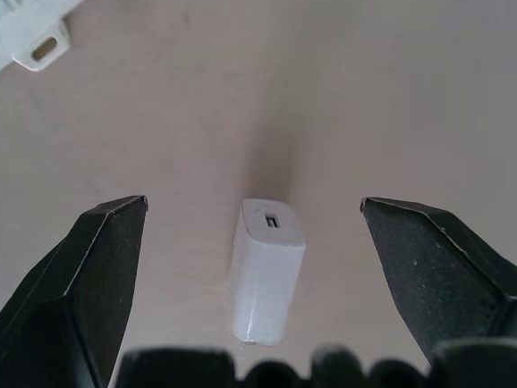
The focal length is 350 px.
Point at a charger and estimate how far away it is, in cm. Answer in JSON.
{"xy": [266, 267], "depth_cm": 13.3}
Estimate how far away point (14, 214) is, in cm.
15.6
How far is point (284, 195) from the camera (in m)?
0.17
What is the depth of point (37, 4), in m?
0.11
